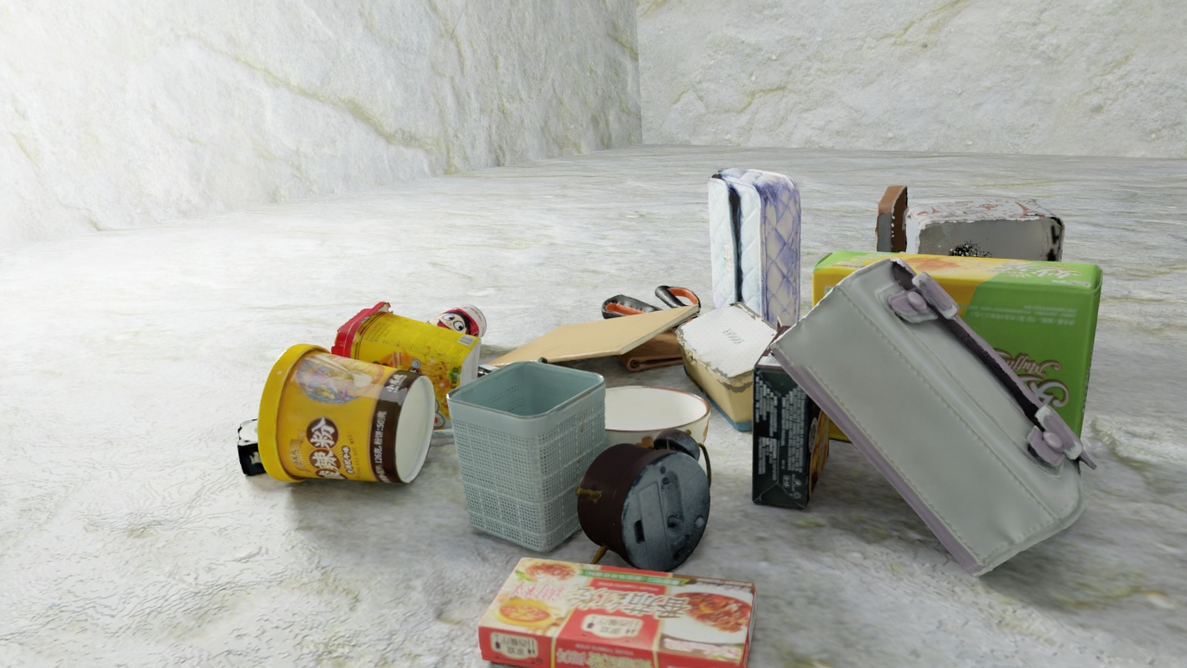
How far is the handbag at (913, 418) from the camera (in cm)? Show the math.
Opposite edges: (830, 289), (1055, 534)
Physical size ~ 22.7 cm
Size in pixels = sqrt((1055 - 830)**2 + (534 - 289)**2) = 333 px
Focal length ~ 850 px
Distance from the camera = focal length * physical size / size in pixels = 850 * 22.7 / 333 = 57.9 cm
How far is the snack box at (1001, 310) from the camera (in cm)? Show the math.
Opposite edges: (812, 304), (1094, 343)
Physical size ~ 23.4 cm
Size in pixels = sqrt((1094 - 812)**2 + (343 - 304)**2) = 285 px
Distance from the camera = focal length * physical size / size in pixels = 850 * 23.4 / 285 = 69.8 cm
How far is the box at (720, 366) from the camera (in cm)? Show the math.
Opposite edges: (739, 302), (738, 430)
Physical size ~ 12.5 cm
Size in pixels = sqrt((739 - 738)**2 + (430 - 302)**2) = 128 px
Distance from the camera = focal length * physical size / size in pixels = 850 * 12.5 / 128 = 83.0 cm
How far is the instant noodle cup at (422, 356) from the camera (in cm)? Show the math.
Opposite edges: (335, 336), (450, 423)
Physical size ~ 14.2 cm
Size in pixels = sqrt((450 - 335)**2 + (423 - 336)**2) = 144 px
Distance from the camera = focal length * physical size / size in pixels = 850 * 14.2 / 144 = 83.8 cm
